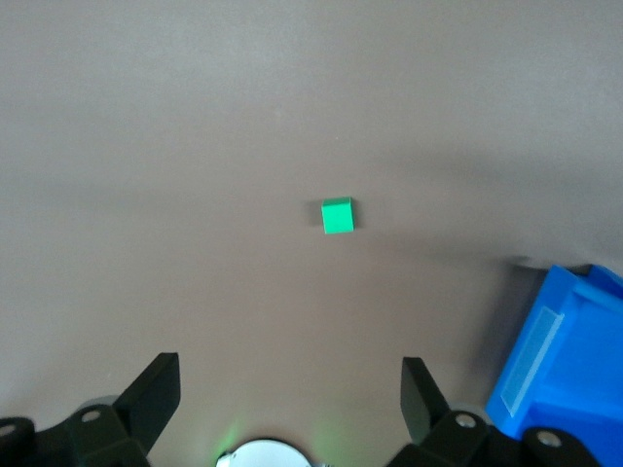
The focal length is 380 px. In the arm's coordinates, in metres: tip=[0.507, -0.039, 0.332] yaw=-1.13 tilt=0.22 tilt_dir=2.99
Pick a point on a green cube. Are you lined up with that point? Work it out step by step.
Green cube: at (338, 219)
Where the gripper would land: (336, 221)
Gap right in the picture ≈ 0.003 m
Gap up in the picture ≈ 0.003 m
Picture right, in the arm's axes = (cos(yaw), sin(yaw)) = (cos(-1.13), sin(-1.13)) = (0.427, -0.904)
Picture up, in the arm's axes = (-sin(yaw), cos(yaw)) = (0.904, 0.427)
Move = gap right × picture right + gap up × picture up = 0.003 × (0.427, -0.904) + 0.003 × (0.904, 0.427) = (0.004, -0.001) m
Goal = tip + move = (0.507, -0.039) + (0.004, -0.001) = (0.511, -0.040) m
Distance to move = √(0.004² + (-0.001)²) = 0.004 m
Lined up (within 0.02 m)? 0.004 < 0.02, so yes
